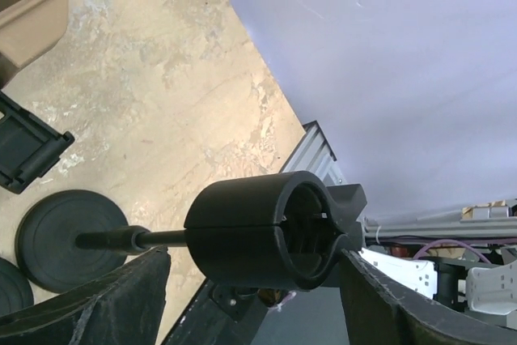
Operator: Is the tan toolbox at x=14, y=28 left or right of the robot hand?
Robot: left
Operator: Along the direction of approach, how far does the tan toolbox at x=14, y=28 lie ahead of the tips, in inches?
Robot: 4.9
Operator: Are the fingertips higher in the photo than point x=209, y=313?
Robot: yes
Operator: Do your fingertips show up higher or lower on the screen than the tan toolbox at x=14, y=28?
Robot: lower
